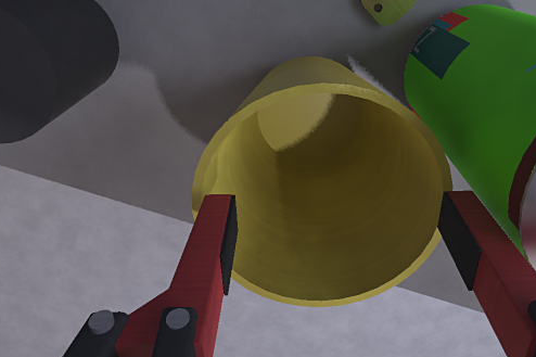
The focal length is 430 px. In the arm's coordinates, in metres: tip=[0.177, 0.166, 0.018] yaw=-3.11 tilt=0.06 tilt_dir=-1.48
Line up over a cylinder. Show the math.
Cylinder: pixel (24, 59)
Spot straight below the gripper: (319, 109)
Gap right in the image ≈ -0.106 m
Gap up in the image ≈ 0.039 m
Image right, in the arm's axes = (cos(yaw), sin(yaw)) = (cos(-3.11), sin(-3.11)) = (-1.000, -0.032)
Image up, in the arm's axes = (-sin(yaw), cos(yaw)) = (0.032, -1.000)
Move = gap right · image right + gap up · image up = -0.106 · (-1.000, -0.032) + 0.039 · (0.032, -1.000) = (0.107, -0.036) m
New position = tip + move = (0.177, 0.166) + (0.107, -0.036) = (0.284, 0.130) m
Length of the move = √(0.107² + (-0.036)²) = 0.113 m
Lined up before the move (within 0.02 m)? 0.113 ≥ 0.02, so no
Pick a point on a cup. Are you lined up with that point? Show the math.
Cup: pixel (326, 186)
Spot straight below the gripper: (319, 109)
Gap right in the image ≈ 0.003 m
Gap up in the image ≈ -0.032 m
Image right, in the arm's axes = (cos(yaw), sin(yaw)) = (cos(-3.11), sin(-3.11)) = (-1.000, -0.032)
Image up, in the arm's axes = (-sin(yaw), cos(yaw)) = (0.032, -1.000)
Move = gap right · image right + gap up · image up = 0.003 · (-1.000, -0.032) + (-0.032) · (0.032, -1.000) = (-0.004, 0.032) m
New position = tip + move = (0.177, 0.166) + (-0.004, 0.032) = (0.173, 0.198) m
Length of the move = √((-0.004)² + 0.032²) = 0.032 m
Lined up (within 0.02 m)? 0.032 ≥ 0.02, so no
